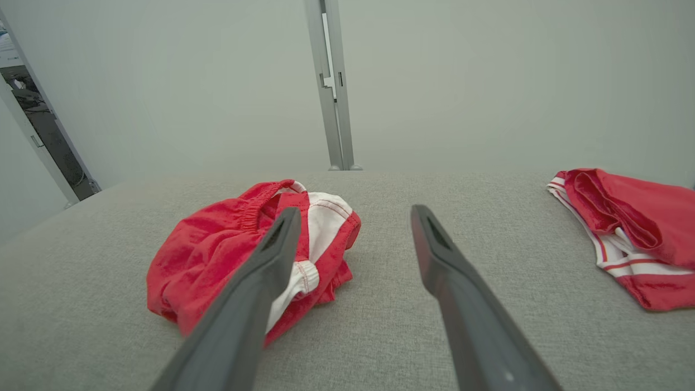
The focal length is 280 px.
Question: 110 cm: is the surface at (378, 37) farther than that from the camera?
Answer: Nope

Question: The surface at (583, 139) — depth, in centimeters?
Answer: ~68.0 cm

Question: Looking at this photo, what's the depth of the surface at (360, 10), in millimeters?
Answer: ~638 mm

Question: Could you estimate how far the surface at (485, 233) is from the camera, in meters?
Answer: ~0.301 m

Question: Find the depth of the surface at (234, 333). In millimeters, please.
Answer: ~61 mm

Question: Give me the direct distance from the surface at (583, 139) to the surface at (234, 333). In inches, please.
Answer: ~35.1 in

